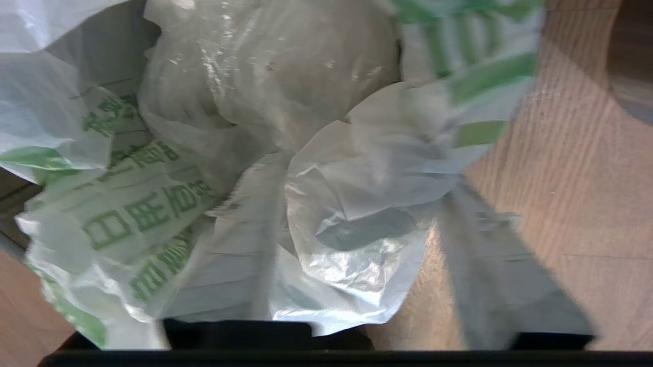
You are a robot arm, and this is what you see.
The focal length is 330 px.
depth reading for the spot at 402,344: 0.60 metres
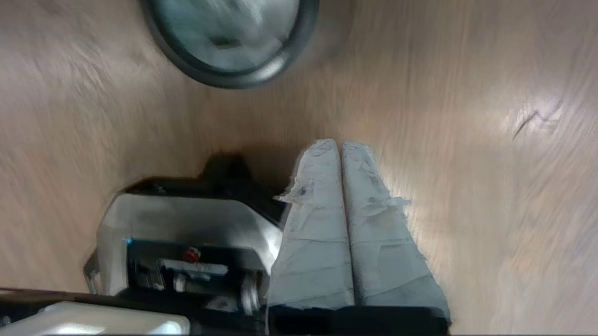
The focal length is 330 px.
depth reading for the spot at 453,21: 0.57 metres
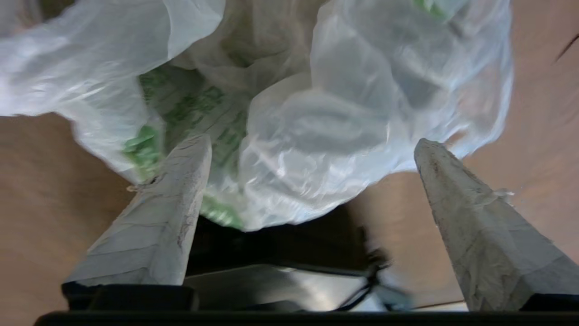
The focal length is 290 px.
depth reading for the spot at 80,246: 0.69 metres
